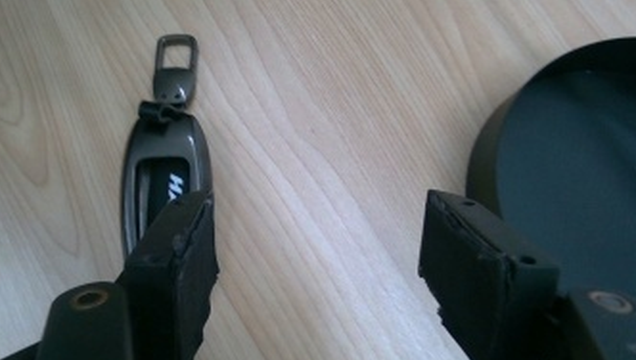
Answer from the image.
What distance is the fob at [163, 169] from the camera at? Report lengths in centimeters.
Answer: It's roughly 18.6cm from the lens.
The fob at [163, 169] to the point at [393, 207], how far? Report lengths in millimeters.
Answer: ~111mm
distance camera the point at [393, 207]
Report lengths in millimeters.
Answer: 207mm.
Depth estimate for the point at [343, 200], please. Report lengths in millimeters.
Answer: About 206mm.
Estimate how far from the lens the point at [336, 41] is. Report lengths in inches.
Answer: Around 9.1in.
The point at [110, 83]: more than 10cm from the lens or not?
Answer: yes
